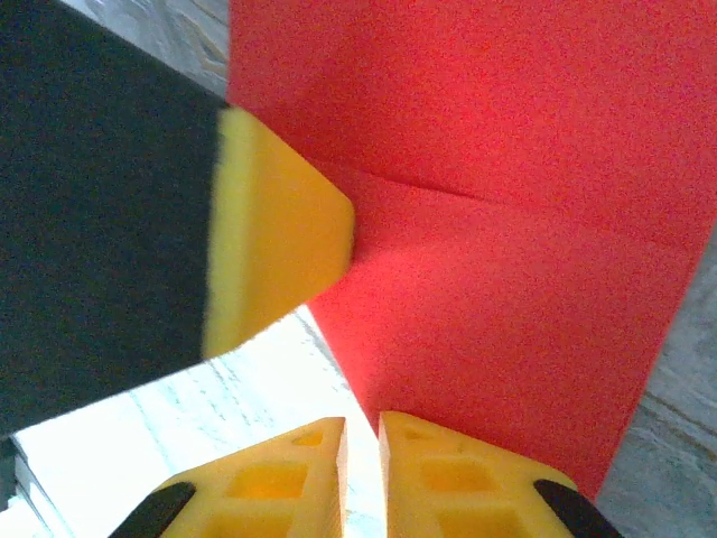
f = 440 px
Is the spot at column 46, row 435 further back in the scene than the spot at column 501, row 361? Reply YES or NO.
YES
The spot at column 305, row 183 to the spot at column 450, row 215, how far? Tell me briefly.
Straight line: 2.7 cm.
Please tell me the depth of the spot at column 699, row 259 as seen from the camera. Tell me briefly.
I'd say 6.1 cm.
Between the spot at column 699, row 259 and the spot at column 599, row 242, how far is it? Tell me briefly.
Approximately 1.3 cm.
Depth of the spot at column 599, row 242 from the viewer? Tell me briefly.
Approximately 6.7 cm.
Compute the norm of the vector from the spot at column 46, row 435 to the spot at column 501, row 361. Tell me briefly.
Close to 26.1 cm.
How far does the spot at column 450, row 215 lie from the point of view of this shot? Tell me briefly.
8.0 cm.
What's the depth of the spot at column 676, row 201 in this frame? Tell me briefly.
Its depth is about 6.1 cm.
